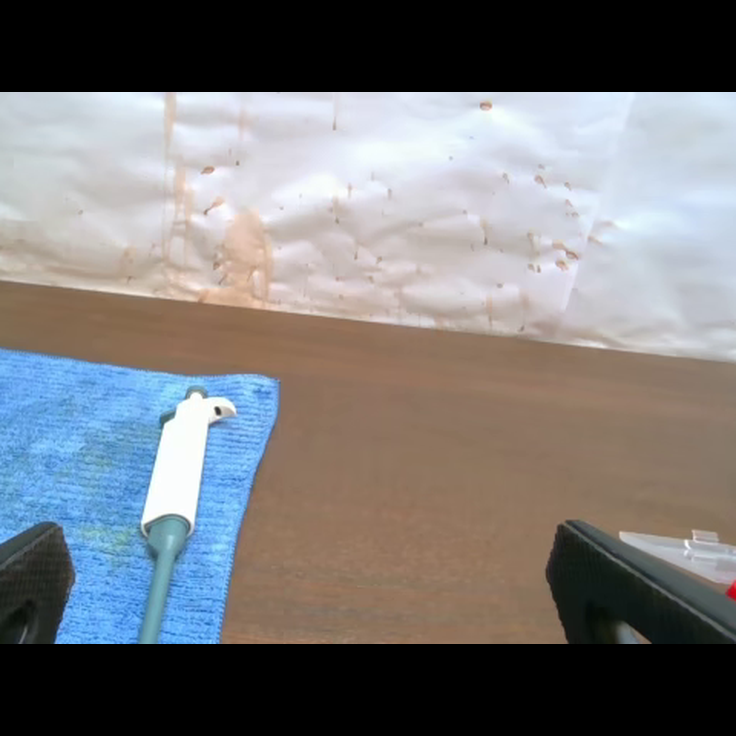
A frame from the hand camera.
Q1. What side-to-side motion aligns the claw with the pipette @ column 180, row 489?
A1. 8.7 cm left

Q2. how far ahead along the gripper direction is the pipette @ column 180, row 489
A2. 17.5 cm

